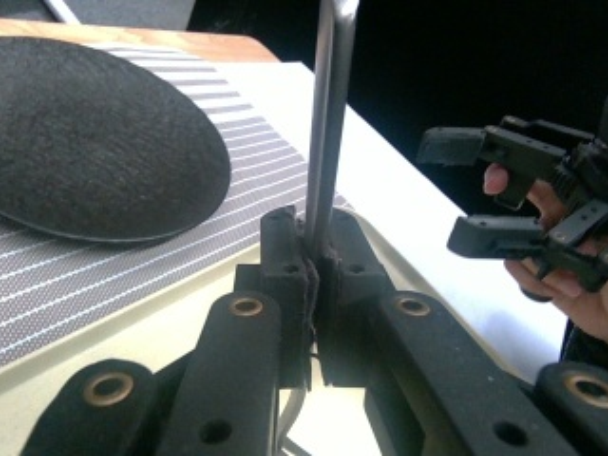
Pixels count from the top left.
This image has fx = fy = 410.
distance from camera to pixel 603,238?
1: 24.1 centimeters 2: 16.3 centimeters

1

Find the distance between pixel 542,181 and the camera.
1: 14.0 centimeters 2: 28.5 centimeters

2

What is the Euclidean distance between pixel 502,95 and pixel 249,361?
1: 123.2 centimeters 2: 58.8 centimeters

1

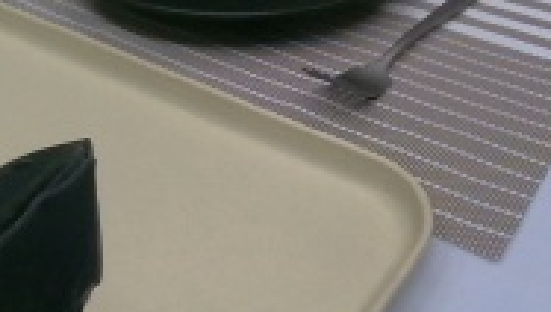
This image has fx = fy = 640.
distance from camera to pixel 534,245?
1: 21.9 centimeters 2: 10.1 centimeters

1

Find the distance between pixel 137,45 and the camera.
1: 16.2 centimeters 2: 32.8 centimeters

2

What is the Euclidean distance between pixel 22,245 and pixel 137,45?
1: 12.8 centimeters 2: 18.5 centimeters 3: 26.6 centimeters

3

